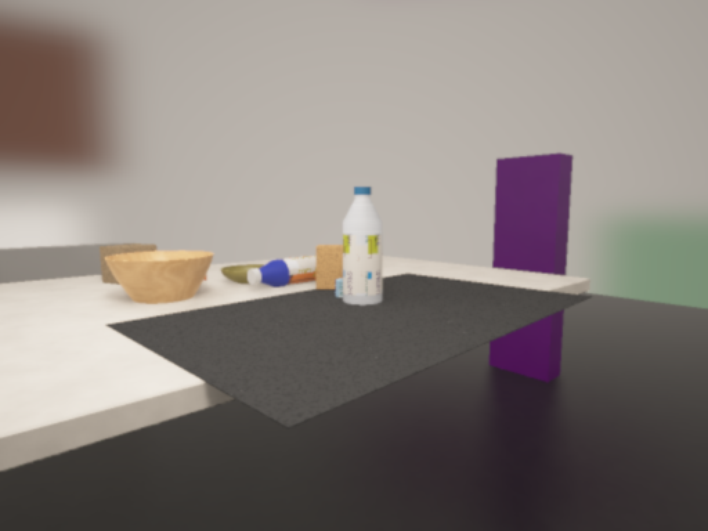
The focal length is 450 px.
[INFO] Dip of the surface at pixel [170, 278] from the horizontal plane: 64°
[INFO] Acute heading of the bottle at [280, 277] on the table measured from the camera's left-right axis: 45°
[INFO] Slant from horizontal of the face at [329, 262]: 90°
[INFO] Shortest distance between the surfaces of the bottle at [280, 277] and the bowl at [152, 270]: 3 in
